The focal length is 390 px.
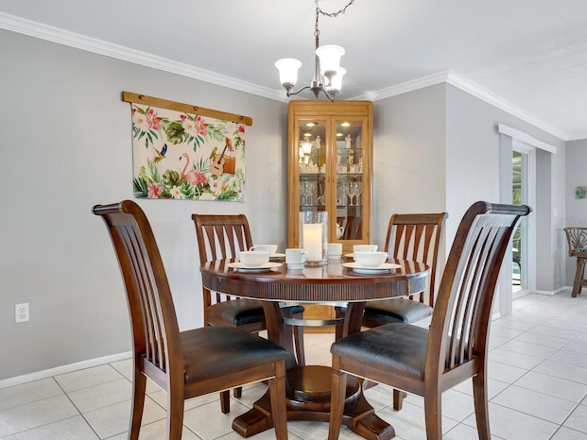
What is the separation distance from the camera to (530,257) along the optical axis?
5.38 metres

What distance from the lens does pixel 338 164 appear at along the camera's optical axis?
3687 millimetres

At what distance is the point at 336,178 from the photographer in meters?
3.67

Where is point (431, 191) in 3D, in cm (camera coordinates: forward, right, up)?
(342, 121, 25)

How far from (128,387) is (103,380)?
227 millimetres

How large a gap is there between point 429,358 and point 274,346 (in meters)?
0.59

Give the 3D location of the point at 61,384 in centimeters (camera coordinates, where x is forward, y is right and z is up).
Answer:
(236, -140, -100)

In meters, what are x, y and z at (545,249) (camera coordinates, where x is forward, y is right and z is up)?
(5.31, 3.42, -0.40)

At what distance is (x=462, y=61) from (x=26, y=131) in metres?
3.14

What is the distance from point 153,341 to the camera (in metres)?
1.43

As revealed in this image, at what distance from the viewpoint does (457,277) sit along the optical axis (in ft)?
4.15

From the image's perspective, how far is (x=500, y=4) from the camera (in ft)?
7.40

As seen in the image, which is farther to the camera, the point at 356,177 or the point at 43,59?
the point at 356,177

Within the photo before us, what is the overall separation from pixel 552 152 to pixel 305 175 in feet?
12.1

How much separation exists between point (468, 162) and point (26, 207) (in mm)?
3495

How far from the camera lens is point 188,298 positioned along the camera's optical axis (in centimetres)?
316

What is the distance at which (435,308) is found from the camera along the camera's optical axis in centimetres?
133

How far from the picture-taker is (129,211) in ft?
4.00

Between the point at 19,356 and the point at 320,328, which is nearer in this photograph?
the point at 19,356

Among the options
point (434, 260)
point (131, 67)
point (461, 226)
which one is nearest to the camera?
point (461, 226)

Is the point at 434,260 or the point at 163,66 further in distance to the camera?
the point at 163,66

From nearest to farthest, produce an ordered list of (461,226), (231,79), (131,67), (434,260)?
(461,226) → (434,260) → (131,67) → (231,79)

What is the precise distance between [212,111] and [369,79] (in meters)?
1.41
